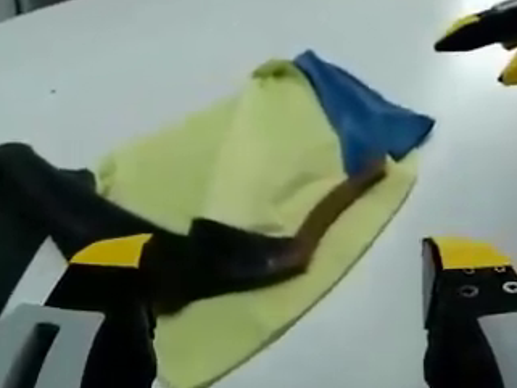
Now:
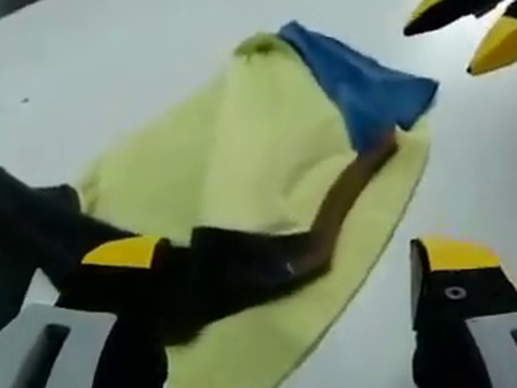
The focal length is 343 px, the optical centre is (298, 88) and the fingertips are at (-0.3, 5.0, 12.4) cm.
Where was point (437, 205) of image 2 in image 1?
[413, 229]
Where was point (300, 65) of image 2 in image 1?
[309, 92]
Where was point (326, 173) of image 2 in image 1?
[316, 190]
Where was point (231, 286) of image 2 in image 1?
[218, 272]
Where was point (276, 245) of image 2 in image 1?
[262, 244]
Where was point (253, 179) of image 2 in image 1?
[251, 187]
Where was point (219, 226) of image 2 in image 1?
[217, 220]
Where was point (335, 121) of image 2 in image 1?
[333, 146]
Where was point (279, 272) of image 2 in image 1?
[260, 268]
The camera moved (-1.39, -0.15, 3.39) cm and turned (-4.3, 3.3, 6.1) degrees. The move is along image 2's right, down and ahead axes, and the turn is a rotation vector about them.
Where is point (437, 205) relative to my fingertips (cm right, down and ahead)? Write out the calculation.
In image 1: (413, 229)
Lens distortion: significant, but it mostly cancels in the depth
With the camera's turn undone = (413, 229) rotated by (4.3, -3.3, -6.1) degrees = (401, 186)
Shift in x = 401 - 437 = -36 px
Pixels from centre = 401 - 298 = 103 px
Depth = (focal length * move right - pixels from centre * move ahead) / shift = (343 * (-1.39) - 103 * 3.39) / (-36) = (-476.77 - 349.17) / (-36) = -825.94 / (-36) = 22.9 cm
Right of the camera ~ 10.3 cm
Down from the camera ~ 8.7 cm
From the fingertips = (right, down, depth) - fingertips = (10.3, 8.7, 22.9) - (-0.3, 5.0, 12.4) = (10.6, 3.7, 10.5) cm
Between the fingers? no
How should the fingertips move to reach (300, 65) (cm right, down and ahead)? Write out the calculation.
In image 1: (309, 92)
Lens distortion: small
With the camera's turn undone = (309, 92) rotated by (4.3, -3.3, -6.1) degrees = (288, 66)
Shift in x = 288 - 300 = -12 px
Pixels from centre = 288 - 298 = -10 px
Depth = (focal length * move right - pixels from centre * move ahead) / shift = (343 * (-1.39) - (-10) * 3.39) / (-12) = (-476.77 - (-33.9)) / (-12) = -442.87 / (-12) = 36.9 cm
Right of the camera = (x - centre x) * depth / focal length = (300 - 298) * 36.9 / 343 = 0.2 cm
Down from the camera = (y - centre y) * depth / focal length = (65 - 88) * 36.9 / 343 = -2.5 cm
From the fingertips = (right, down, depth) - fingertips = (0.2, -2.5, 36.9) - (-0.3, 5.0, 12.4) = (0.5, -7.5, 24.5) cm
Between the fingers? no
